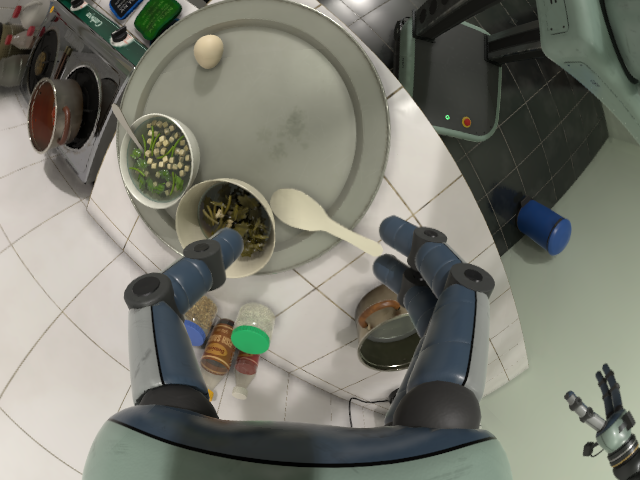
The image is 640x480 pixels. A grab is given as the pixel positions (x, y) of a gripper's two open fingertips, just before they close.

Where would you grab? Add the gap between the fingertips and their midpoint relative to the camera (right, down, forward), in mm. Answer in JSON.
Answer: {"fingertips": [[199, 71], [225, 34]], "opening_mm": 76, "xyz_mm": [-174, -301, 282]}

